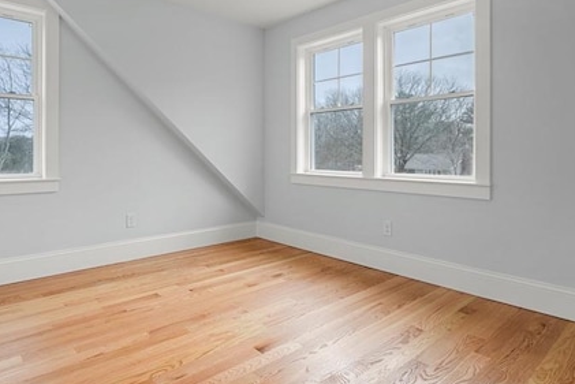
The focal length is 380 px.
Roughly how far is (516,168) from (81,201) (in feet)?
11.0

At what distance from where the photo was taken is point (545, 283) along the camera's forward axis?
2.63 meters

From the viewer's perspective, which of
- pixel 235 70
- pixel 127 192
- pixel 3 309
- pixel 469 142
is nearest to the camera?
pixel 3 309

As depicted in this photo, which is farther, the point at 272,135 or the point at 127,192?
the point at 272,135

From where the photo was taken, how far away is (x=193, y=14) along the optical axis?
3701 millimetres

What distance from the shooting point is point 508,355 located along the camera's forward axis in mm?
2100

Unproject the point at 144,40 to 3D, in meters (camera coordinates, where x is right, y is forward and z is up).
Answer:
(-1.33, 3.33, 1.40)

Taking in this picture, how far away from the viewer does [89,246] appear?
3300 millimetres

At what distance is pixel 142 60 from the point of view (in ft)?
10.9

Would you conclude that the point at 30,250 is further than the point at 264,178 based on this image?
No

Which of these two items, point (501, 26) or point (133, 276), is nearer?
point (501, 26)

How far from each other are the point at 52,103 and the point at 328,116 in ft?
8.37

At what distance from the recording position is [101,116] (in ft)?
10.7

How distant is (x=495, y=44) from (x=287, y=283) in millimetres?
2285

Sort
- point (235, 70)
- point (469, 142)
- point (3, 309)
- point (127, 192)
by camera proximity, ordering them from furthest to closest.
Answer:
point (235, 70)
point (127, 192)
point (469, 142)
point (3, 309)

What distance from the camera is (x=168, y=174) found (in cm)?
380

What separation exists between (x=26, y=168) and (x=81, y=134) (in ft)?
1.64

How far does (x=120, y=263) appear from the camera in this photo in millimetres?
3461

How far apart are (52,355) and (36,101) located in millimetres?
2066

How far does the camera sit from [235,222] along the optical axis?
177 inches

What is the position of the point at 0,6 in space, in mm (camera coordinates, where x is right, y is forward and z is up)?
(-2232, 2701, 1443)

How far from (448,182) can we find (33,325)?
116 inches

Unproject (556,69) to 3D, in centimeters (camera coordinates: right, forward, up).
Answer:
(166, 246, 78)
